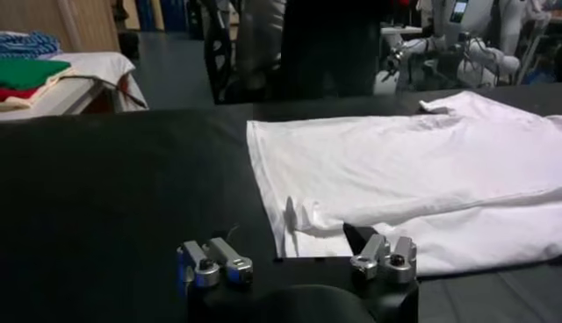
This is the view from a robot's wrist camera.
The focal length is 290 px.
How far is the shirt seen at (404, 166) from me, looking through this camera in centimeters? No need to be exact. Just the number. 39
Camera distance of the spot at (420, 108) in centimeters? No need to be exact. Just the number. 56
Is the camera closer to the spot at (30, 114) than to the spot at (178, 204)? No
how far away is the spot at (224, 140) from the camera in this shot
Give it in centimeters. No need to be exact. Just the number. 45
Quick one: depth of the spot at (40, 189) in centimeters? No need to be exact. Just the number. 35
